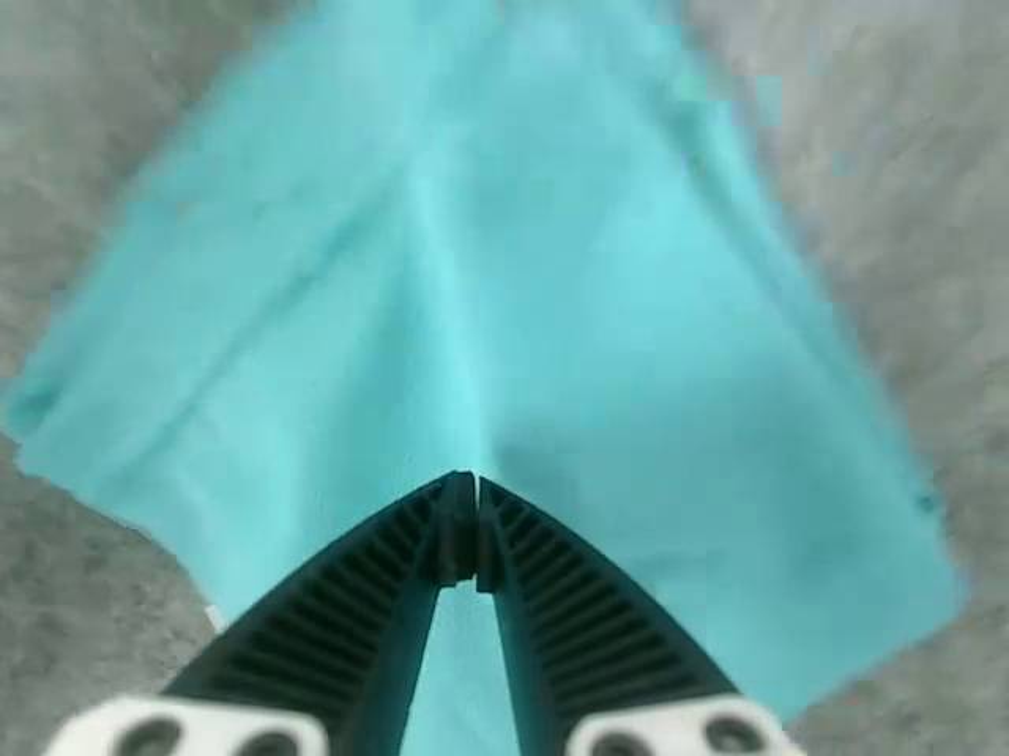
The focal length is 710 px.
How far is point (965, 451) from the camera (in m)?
0.168
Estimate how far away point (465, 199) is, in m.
0.150
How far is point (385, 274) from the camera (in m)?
0.153
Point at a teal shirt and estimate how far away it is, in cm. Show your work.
Location: (522, 300)
Edge pixels: (102, 249), (878, 388)
Size in pixels = sqrt((878 - 102)**2 + (388 - 249)**2) = 788 px
Actual size ~ 17.3 cm
Depth = focal length * actual size / size in pixels = 710 * 17.3 / 788 = 15.6 cm
